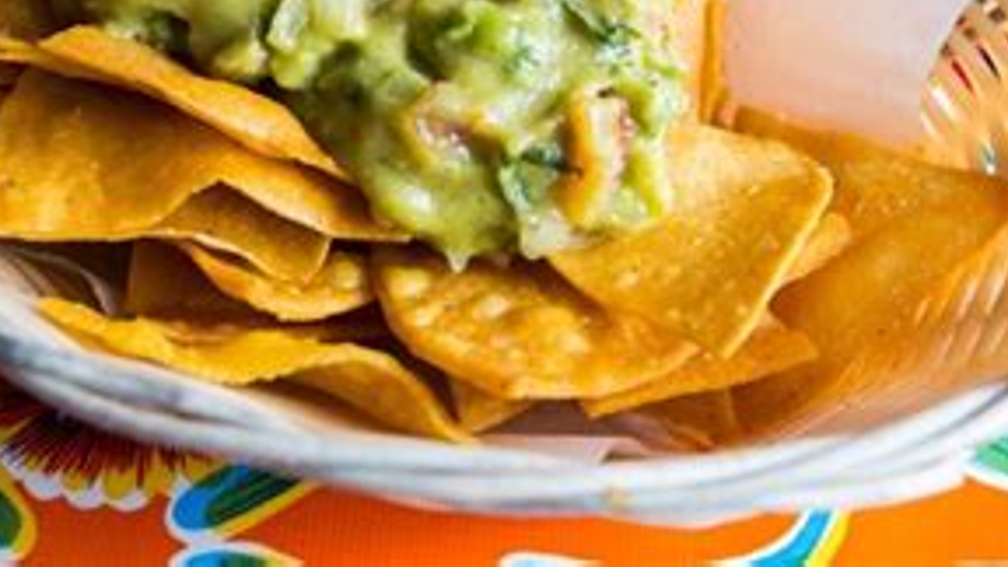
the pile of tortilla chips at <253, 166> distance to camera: 44 centimetres
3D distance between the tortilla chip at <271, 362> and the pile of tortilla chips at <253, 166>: 3 centimetres
